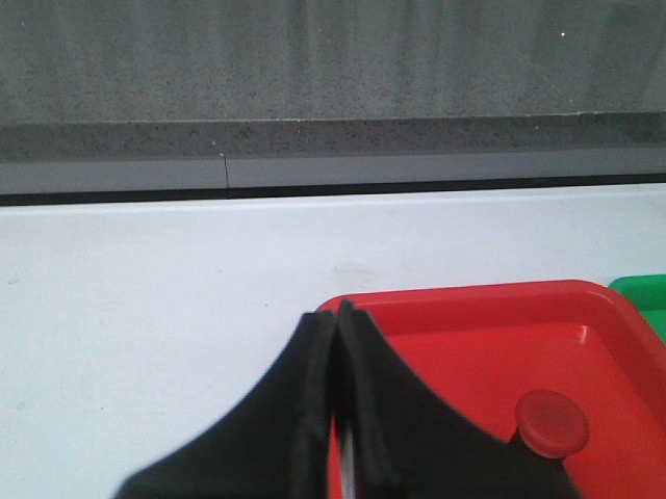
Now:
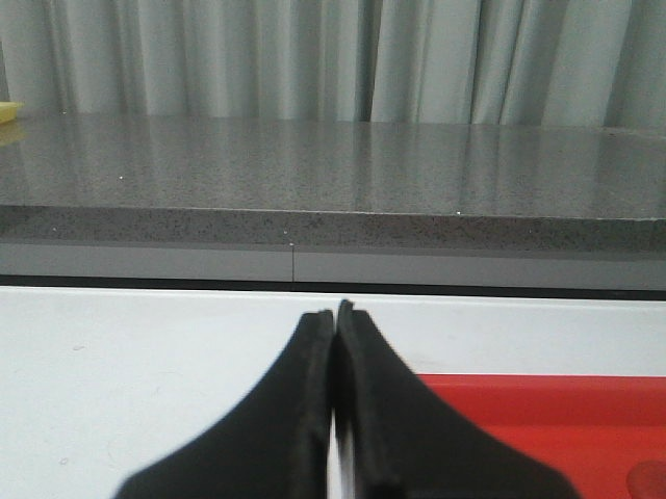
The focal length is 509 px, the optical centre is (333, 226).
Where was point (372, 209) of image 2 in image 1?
[303, 114]
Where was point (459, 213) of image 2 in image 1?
[392, 116]
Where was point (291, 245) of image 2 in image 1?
[222, 155]
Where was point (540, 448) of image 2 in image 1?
[453, 351]
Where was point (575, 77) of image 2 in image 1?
out of view
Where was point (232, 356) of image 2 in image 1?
[172, 278]
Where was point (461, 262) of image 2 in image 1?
[394, 161]
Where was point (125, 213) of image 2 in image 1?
[33, 131]
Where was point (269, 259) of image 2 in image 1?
[200, 168]
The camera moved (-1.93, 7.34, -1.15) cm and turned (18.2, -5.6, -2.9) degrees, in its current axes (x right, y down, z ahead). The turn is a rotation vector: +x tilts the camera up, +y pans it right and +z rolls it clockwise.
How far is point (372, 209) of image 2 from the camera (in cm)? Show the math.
In image 1: (303, 114)
Lens distortion: small
With the camera's turn undone = (303, 114) rotated by (-18.2, 5.6, 2.9) degrees = (355, 278)
Parallax in y = 278 - 209 = 69 px
Pixels from centre = 278 - 226 = 52 px
Depth = (focal length * move down - pixels from centre * move ahead) / parallax = (509 * 7.34 - 52 * (-1.15)) / 69 = (3736.06 - (-59.8)) / 69 = 3795.86 / 69 = 55.0 cm
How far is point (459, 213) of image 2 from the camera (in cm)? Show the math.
In image 1: (392, 116)
Lens distortion: small
With the camera's turn undone = (392, 116) rotated by (-18.2, 5.6, 2.9) degrees = (444, 284)
Parallax in y = 284 - 213 = 71 px
Pixels from centre = 284 - 226 = 58 px
Depth = (focal length * move down - pixels from centre * move ahead) / parallax = (509 * 7.34 - 58 * (-1.15)) / 71 = (3736.06 - (-66.7)) / 71 = 3802.76 / 71 = 53.6 cm
